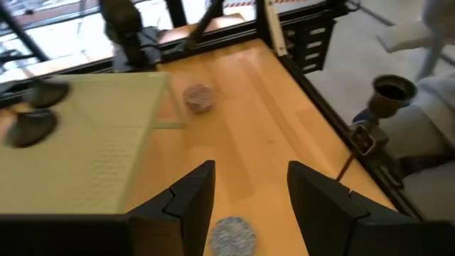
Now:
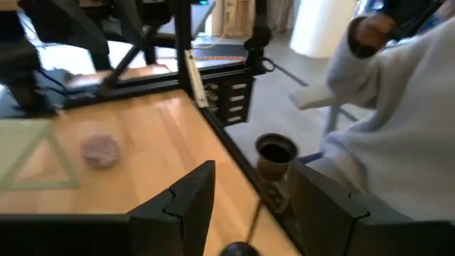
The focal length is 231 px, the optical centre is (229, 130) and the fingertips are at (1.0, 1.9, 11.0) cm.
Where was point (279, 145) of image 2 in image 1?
[394, 85]
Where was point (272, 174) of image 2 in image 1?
[383, 110]
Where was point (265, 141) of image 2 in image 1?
[381, 81]
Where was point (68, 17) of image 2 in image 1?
out of view
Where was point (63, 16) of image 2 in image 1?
out of view
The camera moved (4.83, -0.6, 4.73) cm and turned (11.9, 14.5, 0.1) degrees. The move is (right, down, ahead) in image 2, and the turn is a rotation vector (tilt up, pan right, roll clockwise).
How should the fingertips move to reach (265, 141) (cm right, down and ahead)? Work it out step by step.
In image 1: (381, 81)
Lens distortion: small
Without the rotation = (381, 81) rotated by (-11.9, -14.5, -0.1) degrees = (306, 133)
Disparity in x = 306 − 265 = 41 px
Pixels from centre = 306 − 229 = 77 px
Depth = (focal length × move right − pixels from centre × move ahead) ÷ disparity = (231 × 4.83 − 77 × 4.73) ÷ 41 = (1115.73 − 364.21) ÷ 41 = 751.52 ÷ 41 = 18.3 cm
Right of the camera = (x − centre x) × depth ÷ focal length = (265 − 229) × 18.3 ÷ 231 = 2.9 cm
Down from the camera = (y − centre y) × depth ÷ focal length = (141 − 130) × 18.3 ÷ 231 = 0.9 cm
From the fingertips = (right, down, depth) − fingertips = (2.9, 0.9, 18.3) − (1.0, 1.9, 11.0) = (1.9, -1.0, 7.3) cm
If I closed now, would that point be between the fingertips? no
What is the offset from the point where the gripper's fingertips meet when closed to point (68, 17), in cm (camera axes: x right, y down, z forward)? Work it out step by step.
In image 1: out of view, so can't triangulate
Depth ≈ 19.1 cm
Right of the camera ≈ -13.5 cm
Down from the camera ≈ -9.5 cm
From the fingertips = (right, down, depth) − fingertips = (-13.5, -9.5, 19.1) − (1.0, 1.9, 11.0) = (-14.5, -11.4, 8.1) cm
If I closed now, would that point be between the fingertips? no
